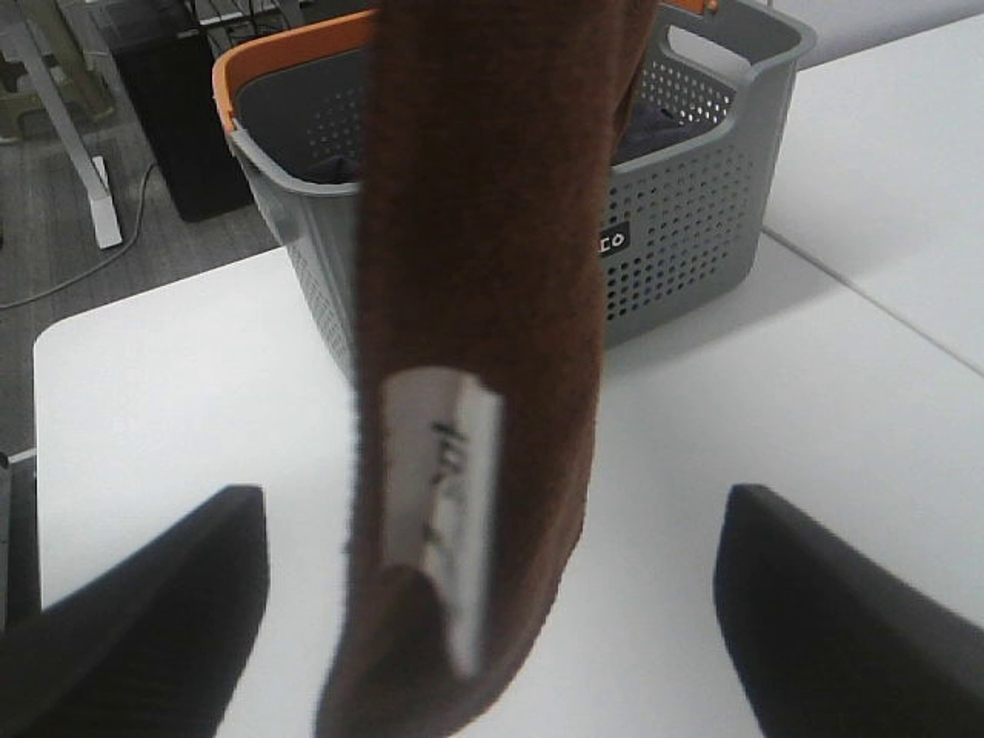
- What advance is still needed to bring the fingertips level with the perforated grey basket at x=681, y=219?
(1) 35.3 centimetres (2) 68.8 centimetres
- (1)
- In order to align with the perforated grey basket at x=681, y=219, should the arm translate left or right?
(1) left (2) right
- (2)
